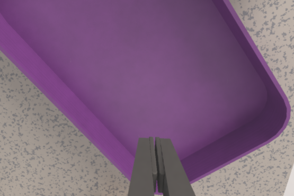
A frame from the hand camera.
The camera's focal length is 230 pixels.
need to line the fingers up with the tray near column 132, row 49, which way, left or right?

Left.

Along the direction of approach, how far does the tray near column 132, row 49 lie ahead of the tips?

Around 15.4 cm.

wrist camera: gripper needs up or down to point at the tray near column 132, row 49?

Up.

